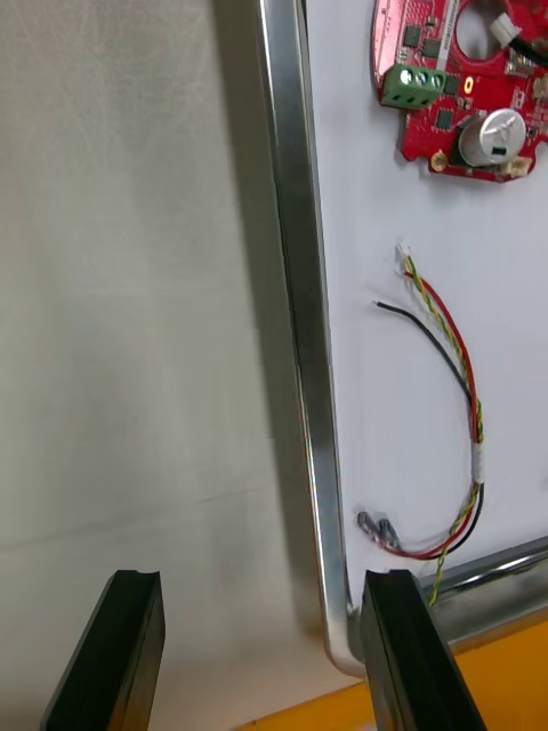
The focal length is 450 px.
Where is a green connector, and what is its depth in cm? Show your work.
Position in the image: (402, 87)
Edges: (384, 84), (442, 91)
Apparent span = sqrt((442 - 384)**2 + (91 - 84)**2) = 58 px
Actual span ~ 2.0 cm
Depth = focal length * actual span / apparent span = 450 * 2.0 / 58 = 15.5 cm
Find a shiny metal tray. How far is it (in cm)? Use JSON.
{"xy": [502, 592], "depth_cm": 26.3}
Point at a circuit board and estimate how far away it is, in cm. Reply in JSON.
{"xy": [399, 34], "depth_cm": 14.9}
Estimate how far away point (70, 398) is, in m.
0.164
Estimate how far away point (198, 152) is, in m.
0.147
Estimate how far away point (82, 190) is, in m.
0.141
